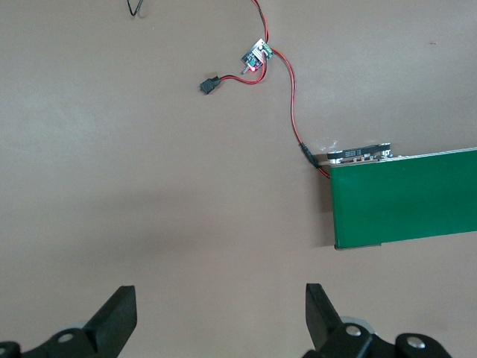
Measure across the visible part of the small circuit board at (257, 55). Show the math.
Physical size ≈ 6.3 cm
Endpoints: (242, 71), (267, 46)
Size in the image = √((267 - 242)² + (71 - 46)²) = 35 px
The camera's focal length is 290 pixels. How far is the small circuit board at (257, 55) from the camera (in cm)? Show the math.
Distance from the camera = focal length · physical size / size in the image = 290 · 6.3 / 35 = 52.2 cm
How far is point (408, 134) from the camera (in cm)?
55.5
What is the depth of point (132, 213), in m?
0.581
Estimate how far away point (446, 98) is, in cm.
54.3
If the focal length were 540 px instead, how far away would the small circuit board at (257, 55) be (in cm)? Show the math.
Distance from the camera = focal length · physical size / size in the image = 540 · 6.3 / 35 = 97.2 cm
